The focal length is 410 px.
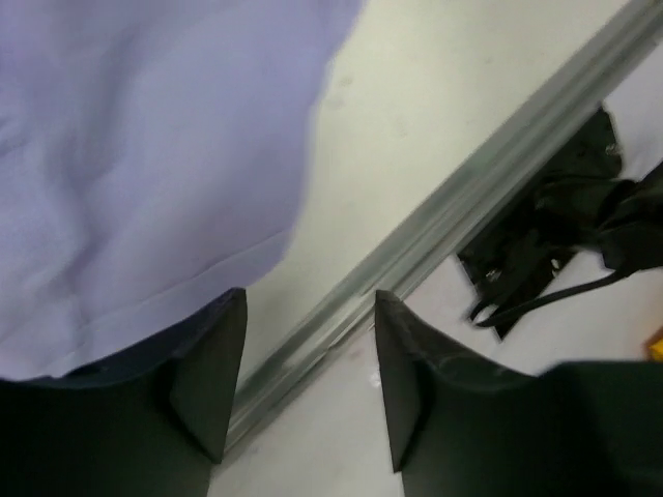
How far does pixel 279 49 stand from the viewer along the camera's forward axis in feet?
0.79

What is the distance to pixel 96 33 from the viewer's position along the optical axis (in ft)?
0.65

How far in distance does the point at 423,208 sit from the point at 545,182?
130 mm

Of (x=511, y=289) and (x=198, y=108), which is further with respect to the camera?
(x=511, y=289)

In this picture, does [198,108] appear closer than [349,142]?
Yes

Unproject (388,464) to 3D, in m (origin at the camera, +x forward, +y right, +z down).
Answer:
(0.355, 0.055, 0.189)

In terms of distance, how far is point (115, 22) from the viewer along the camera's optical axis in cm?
20.1

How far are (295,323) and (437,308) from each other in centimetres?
12.9

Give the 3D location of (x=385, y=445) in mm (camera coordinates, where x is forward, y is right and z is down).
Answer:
(349, 52, 169)

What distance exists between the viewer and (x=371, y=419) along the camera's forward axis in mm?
337

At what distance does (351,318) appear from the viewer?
0.31 m

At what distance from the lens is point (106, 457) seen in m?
0.06

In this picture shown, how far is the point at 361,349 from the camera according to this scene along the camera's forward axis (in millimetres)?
317

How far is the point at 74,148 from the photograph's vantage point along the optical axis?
0.20 meters

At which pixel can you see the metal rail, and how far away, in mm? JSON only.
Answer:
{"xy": [435, 223], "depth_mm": 327}

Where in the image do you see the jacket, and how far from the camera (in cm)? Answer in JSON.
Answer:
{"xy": [146, 155], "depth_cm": 22.1}

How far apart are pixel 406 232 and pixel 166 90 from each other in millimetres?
190

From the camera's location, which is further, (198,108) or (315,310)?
(315,310)

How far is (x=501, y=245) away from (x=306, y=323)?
7.36 inches
